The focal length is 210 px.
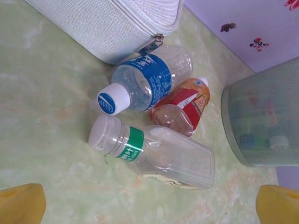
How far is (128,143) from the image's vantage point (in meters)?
0.220

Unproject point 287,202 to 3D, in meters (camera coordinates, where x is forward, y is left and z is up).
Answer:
(0.072, -0.047, -0.031)

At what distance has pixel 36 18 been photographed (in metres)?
0.228

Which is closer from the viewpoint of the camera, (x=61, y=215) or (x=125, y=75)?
(x=61, y=215)

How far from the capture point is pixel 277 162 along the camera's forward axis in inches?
17.10

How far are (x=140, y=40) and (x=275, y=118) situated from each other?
0.308 meters

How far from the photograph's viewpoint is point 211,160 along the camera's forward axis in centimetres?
28.2

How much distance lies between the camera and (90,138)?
22.5cm

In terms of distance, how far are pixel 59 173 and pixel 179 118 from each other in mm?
156

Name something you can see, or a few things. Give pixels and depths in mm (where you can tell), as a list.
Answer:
- red-orange bottle [183, 104]: 281 mm
- blue-wrapped bottle [147, 83]: 236 mm
- clear green-banded bottle [158, 156]

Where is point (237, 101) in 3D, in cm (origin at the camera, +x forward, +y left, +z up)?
(46.4, -19.1, 2.2)

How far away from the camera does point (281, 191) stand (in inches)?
3.12

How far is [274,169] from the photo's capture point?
25.12 inches

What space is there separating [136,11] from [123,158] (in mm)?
149

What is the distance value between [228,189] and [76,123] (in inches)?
13.03

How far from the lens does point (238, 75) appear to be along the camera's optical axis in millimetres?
623

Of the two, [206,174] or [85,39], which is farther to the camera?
[206,174]

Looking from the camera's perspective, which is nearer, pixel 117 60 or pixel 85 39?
pixel 85 39
